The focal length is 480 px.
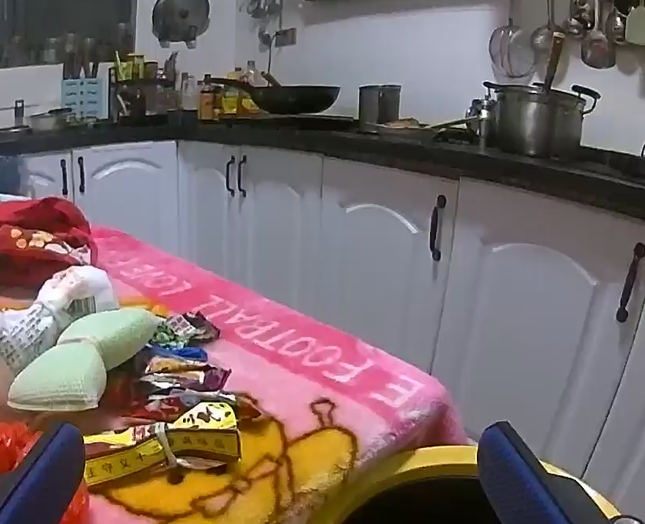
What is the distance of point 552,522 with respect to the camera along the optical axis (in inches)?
2.94

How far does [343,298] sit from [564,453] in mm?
639

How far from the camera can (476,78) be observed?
1.366 m

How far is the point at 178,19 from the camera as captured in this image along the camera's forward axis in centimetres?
208.7

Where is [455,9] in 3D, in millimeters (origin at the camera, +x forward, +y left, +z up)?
(1371, -442, 821)

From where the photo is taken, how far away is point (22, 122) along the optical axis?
176.6 centimetres

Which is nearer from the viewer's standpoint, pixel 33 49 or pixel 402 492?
pixel 402 492

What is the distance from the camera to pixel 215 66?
228.7 centimetres

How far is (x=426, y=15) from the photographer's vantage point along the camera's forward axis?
4.793ft

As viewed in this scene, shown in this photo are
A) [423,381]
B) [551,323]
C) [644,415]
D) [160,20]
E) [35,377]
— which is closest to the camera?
[35,377]

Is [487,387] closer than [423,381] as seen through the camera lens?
No

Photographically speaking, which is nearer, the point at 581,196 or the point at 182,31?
the point at 581,196

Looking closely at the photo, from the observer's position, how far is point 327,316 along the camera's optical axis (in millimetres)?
1247

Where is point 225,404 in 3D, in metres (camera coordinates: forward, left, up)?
(0.323, 0.068, -0.100)

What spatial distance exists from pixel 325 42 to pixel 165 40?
836 mm

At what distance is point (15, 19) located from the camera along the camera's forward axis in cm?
168.7

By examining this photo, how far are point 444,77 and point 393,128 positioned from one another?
539 millimetres

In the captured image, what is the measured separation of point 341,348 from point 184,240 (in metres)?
1.467

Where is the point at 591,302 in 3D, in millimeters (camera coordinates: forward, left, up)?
(700, -441, -58)

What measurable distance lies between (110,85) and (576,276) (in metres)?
2.071

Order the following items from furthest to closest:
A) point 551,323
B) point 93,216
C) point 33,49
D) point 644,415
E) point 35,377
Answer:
1. point 33,49
2. point 93,216
3. point 551,323
4. point 644,415
5. point 35,377

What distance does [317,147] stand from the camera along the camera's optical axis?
1.151 meters

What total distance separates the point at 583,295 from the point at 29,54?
2.267 m
